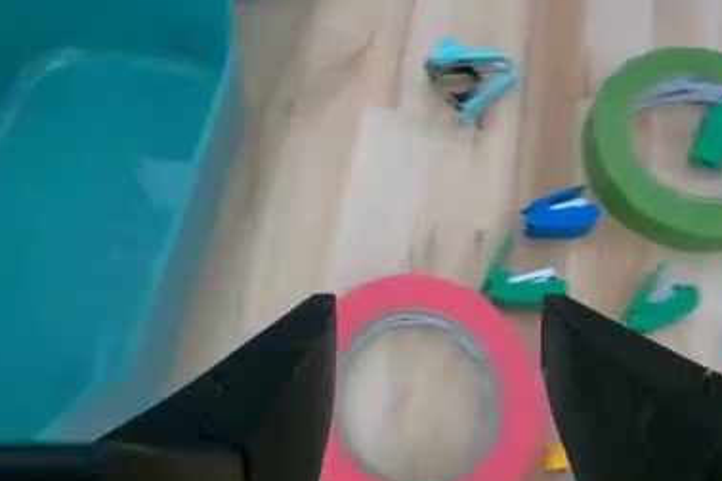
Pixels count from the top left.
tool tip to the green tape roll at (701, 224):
0.265 m
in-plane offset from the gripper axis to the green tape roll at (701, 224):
0.155 m to the right / 0.061 m down
